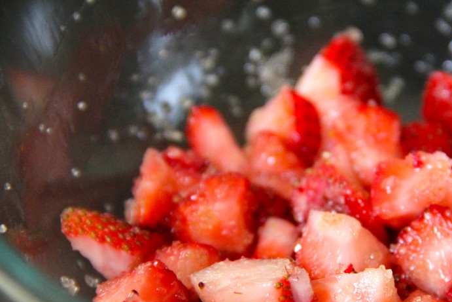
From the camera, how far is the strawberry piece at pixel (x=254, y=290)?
193 mm

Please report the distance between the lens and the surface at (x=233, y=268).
199 mm

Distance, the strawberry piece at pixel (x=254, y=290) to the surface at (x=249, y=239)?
34 mm

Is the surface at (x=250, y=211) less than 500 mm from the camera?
yep

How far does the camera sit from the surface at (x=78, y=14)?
229 mm

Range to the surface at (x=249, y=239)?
225 mm

